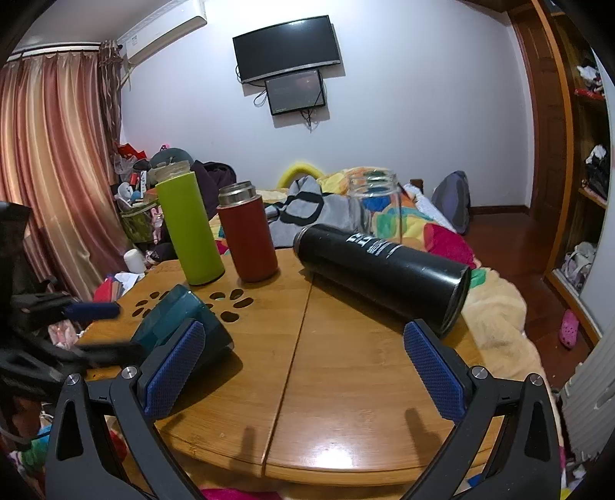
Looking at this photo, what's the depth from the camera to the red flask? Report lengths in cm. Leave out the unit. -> 27.5
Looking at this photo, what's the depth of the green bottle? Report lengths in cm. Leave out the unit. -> 28.3
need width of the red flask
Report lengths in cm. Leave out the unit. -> 5.8
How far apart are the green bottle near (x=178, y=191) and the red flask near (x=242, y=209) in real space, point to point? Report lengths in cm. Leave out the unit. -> 10.1
